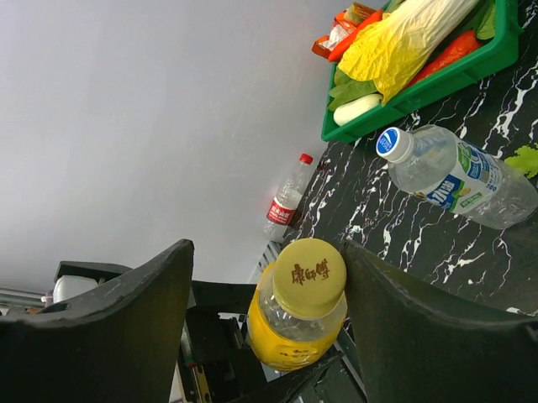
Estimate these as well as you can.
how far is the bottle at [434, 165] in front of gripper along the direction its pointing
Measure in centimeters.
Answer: 13.9 cm
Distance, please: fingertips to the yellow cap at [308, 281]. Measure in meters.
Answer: 0.025 m
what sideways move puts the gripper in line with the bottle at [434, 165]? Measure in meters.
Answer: Right: 0.151 m
